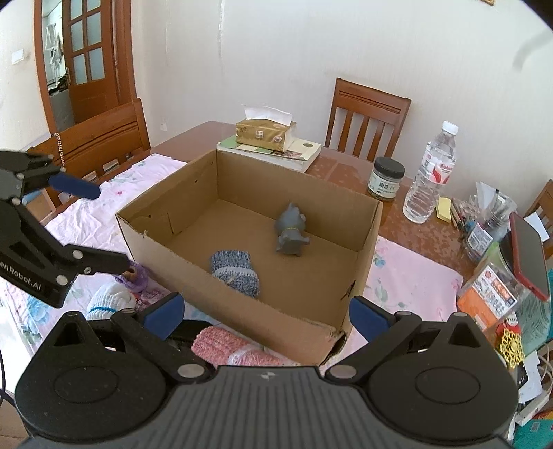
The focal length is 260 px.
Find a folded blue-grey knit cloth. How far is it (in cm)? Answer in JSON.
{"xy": [235, 273], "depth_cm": 30.7}
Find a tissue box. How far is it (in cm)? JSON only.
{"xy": [266, 133], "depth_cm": 57.9}
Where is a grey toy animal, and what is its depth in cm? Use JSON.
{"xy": [292, 231], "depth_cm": 37.0}
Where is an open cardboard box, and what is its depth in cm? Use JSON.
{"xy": [242, 311], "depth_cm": 23.8}
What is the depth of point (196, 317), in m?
0.305
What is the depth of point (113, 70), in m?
1.483
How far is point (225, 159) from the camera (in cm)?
41.5
